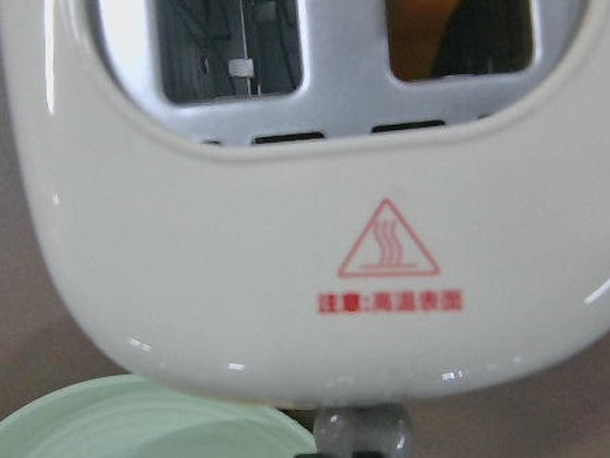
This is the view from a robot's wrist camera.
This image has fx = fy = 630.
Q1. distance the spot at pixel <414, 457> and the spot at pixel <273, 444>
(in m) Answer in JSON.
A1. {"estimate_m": 0.061}

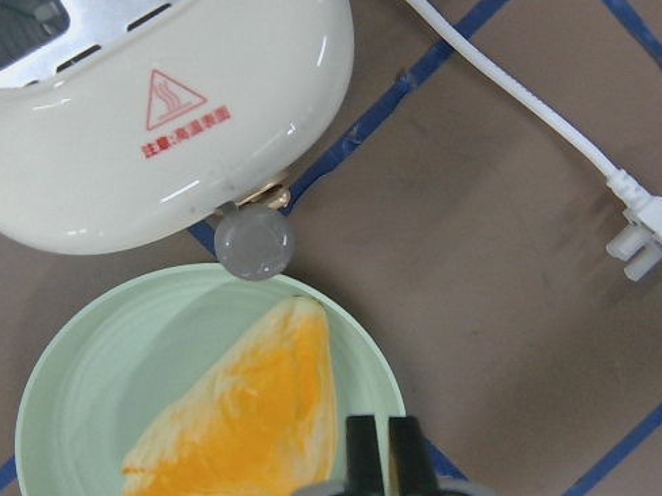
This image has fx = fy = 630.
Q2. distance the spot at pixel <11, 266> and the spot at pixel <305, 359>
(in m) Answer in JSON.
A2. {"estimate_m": 0.162}

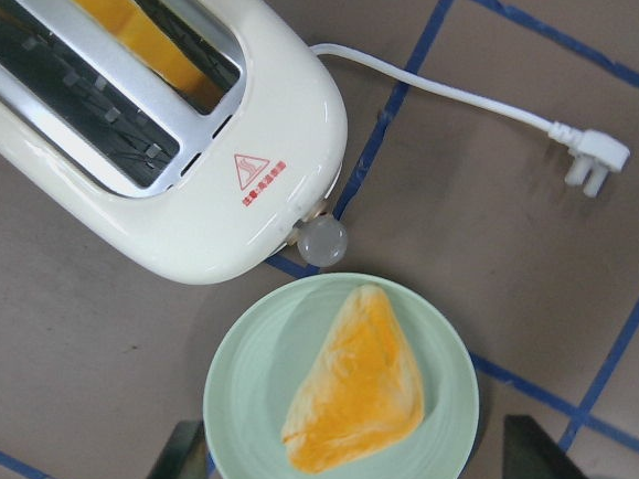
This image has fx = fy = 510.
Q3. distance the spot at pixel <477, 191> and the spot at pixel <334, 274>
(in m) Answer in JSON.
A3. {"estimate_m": 0.119}

